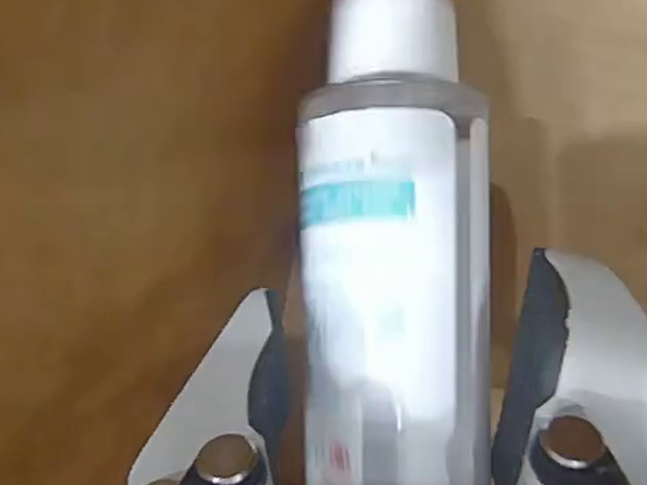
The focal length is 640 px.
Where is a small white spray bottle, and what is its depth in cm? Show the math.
Location: (394, 264)
Edge pixels: (299, 222), (489, 221)
Size in the image = √((489 − 299)² + (222 − 221)²) = 190 px
True size ≈ 3.2 cm
Depth = focal length × true size ÷ size in the image = 640 × 3.2 ÷ 190 = 10.8 cm
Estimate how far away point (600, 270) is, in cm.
11.2
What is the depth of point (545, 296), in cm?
10.9
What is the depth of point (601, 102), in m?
0.15
